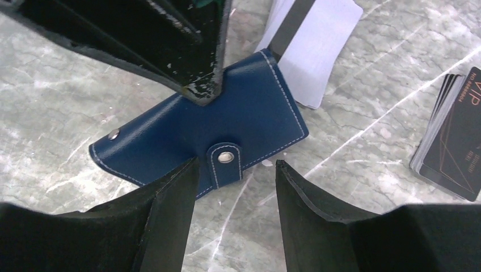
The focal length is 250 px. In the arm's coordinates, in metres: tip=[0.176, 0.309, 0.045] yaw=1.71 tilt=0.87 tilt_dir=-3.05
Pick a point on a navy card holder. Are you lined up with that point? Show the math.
Navy card holder: at (232, 131)
Going straight down, the gripper lands at: (235, 165)
Gap right in the image ≈ -0.002 m
Gap up in the image ≈ 0.021 m
Image right, in the arm's axes = (cos(yaw), sin(yaw)) = (cos(1.71), sin(1.71)) = (-0.139, 0.990)
Image up, in the arm's axes = (-sin(yaw), cos(yaw)) = (-0.990, -0.139)
Move = gap right · image right + gap up · image up = -0.002 · (-0.139, 0.990) + 0.021 · (-0.990, -0.139) = (-0.021, -0.005) m
Target = tip + move = (0.176, 0.309) + (-0.021, -0.005) = (0.155, 0.304) m
Distance to move = √((-0.021)² + (-0.005)²) = 0.022 m
Lined up (within 0.02 m)? 0.022 ≥ 0.02, so no
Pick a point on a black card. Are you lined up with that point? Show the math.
Black card: at (451, 166)
Going straight down, the gripper lands at: (235, 165)
Gap right in the image ≈ 0.167 m
Gap up in the image ≈ -0.005 m
Image right, in the arm's axes = (cos(yaw), sin(yaw)) = (cos(1.71), sin(1.71)) = (-0.139, 0.990)
Image up, in the arm's axes = (-sin(yaw), cos(yaw)) = (-0.990, -0.139)
Move = gap right · image right + gap up · image up = 0.167 · (-0.139, 0.990) + (-0.005) · (-0.990, -0.139) = (-0.018, 0.166) m
Target = tip + move = (0.176, 0.309) + (-0.018, 0.166) = (0.158, 0.475) m
Distance to move = √((-0.018)² + 0.166²) = 0.167 m
Lined up (within 0.02 m)? 0.167 ≥ 0.02, so no
